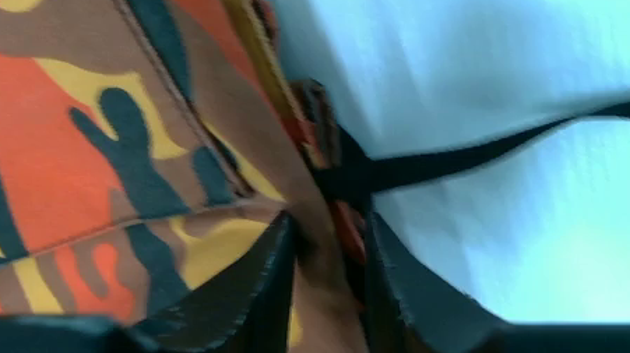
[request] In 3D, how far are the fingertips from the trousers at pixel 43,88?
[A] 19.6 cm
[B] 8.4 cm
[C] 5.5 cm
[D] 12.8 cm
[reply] [B]
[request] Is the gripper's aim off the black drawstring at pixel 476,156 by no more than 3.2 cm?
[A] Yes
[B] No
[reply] [B]
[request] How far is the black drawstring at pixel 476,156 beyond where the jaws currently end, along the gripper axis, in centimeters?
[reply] 1.4 cm
